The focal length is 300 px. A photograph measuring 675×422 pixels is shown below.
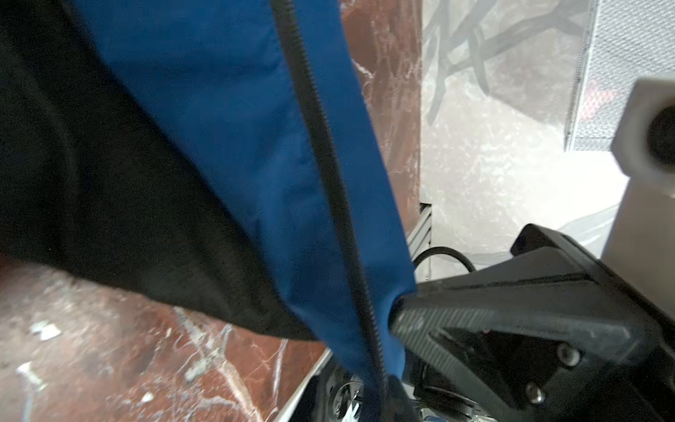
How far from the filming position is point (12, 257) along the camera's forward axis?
0.104 metres

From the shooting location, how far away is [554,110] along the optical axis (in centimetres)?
45.2

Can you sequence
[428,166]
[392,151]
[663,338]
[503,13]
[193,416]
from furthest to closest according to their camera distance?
[428,166]
[503,13]
[392,151]
[193,416]
[663,338]

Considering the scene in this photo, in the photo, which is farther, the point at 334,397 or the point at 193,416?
the point at 334,397

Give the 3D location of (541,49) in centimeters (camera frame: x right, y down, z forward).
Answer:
(30.5, -22.5, 43.8)

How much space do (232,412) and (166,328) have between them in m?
0.080

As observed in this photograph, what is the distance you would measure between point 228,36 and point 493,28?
0.500 m

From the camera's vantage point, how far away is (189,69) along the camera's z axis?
10.5cm

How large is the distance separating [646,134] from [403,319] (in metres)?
0.101

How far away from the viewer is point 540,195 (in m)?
0.497

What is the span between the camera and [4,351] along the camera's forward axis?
0.105 meters

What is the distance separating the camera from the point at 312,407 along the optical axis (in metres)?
0.076

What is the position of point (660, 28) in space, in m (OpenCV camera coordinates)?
(0.399, -0.210, 0.353)

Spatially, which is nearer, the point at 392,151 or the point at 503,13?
the point at 392,151

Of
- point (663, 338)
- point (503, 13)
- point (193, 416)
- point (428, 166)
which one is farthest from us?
point (428, 166)

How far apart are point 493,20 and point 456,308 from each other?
1.656 ft

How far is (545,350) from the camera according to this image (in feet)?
0.361

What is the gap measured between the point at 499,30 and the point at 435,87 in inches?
4.65

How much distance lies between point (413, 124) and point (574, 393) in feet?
1.286

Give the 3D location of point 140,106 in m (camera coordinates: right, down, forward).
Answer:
(-0.071, -0.035, 0.115)

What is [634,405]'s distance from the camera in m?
0.094

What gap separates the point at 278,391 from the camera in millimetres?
232

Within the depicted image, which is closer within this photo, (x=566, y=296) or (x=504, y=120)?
(x=566, y=296)
